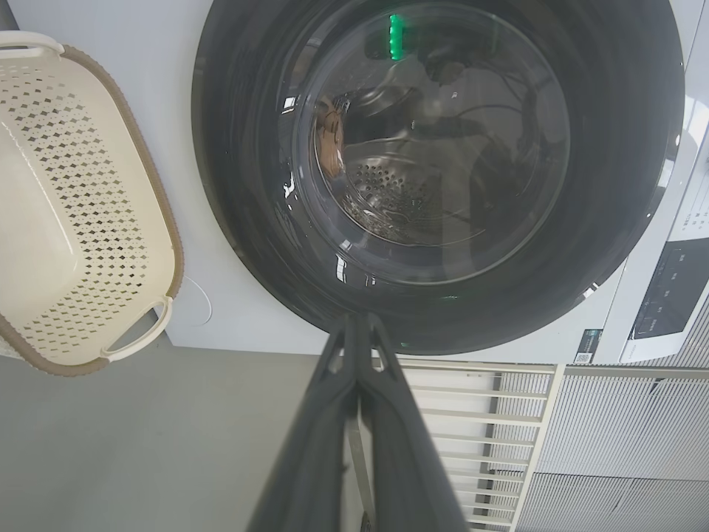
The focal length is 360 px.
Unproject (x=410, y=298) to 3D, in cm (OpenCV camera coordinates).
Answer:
(7.1, 4.0, 44.4)

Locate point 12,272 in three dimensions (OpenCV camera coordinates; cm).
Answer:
(-37.3, 0.7, 39.2)

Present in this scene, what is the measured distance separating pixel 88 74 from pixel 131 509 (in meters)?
0.60

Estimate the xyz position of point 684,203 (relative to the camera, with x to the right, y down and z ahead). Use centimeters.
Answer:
(34.9, -6.6, 35.5)

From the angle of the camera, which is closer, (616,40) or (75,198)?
(616,40)

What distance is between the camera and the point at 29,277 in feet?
1.34

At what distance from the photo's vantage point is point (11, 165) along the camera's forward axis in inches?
15.30

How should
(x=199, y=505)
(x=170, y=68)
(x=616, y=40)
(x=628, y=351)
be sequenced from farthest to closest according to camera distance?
(x=199, y=505) > (x=628, y=351) > (x=170, y=68) > (x=616, y=40)

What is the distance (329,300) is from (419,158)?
0.652 ft

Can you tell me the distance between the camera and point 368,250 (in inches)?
18.19

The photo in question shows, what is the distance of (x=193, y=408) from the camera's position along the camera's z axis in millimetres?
705

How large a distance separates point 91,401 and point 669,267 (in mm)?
748

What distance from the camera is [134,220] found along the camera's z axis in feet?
1.46

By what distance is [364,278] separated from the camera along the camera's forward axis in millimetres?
449

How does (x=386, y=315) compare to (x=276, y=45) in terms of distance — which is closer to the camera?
(x=276, y=45)

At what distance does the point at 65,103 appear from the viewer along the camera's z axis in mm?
373

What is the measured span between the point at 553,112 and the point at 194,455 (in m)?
0.81

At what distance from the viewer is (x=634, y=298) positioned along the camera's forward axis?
0.43 m

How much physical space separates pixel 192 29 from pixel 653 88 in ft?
1.36

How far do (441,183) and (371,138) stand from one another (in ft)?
0.30

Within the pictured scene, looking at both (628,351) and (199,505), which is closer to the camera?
(628,351)

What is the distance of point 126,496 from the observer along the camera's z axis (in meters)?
0.54

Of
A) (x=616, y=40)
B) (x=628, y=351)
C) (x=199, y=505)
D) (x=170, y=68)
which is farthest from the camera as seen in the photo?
(x=199, y=505)
